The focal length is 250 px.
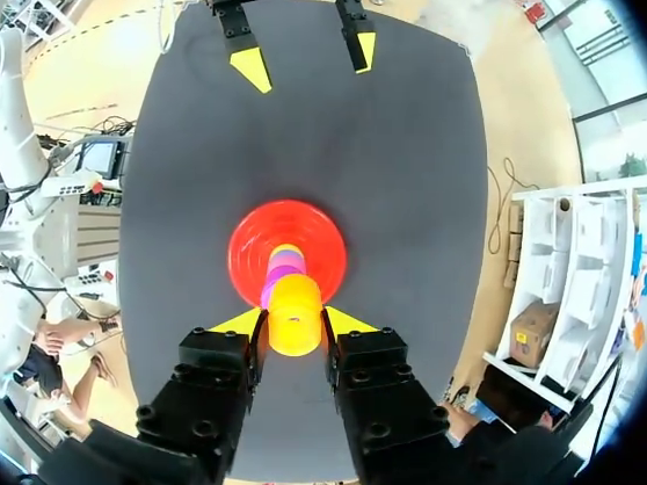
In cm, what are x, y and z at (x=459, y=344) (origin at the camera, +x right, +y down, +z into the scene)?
(29.3, 22.1, 43.4)

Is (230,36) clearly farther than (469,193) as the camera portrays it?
No

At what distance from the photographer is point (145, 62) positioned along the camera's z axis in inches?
33.02

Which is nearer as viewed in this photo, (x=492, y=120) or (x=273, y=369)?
(x=273, y=369)

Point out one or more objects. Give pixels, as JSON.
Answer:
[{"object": "orange cylinder", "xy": [293, 315]}]

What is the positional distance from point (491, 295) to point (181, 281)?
1.66 metres

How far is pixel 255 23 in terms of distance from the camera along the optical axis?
1.019 ft

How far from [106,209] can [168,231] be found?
1.208 feet

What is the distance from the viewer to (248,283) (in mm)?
333

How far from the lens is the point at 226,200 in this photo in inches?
13.40

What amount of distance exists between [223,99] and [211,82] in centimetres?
4.4

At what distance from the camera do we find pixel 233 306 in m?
0.36

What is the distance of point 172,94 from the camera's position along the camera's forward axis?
30.5cm

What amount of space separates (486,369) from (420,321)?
5.476ft

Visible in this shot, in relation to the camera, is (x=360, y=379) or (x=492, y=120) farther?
(x=492, y=120)

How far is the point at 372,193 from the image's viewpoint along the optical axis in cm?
37.3

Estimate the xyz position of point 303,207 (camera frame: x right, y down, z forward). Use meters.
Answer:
(-0.028, -0.049, 0.337)

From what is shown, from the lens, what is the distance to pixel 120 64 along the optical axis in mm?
798
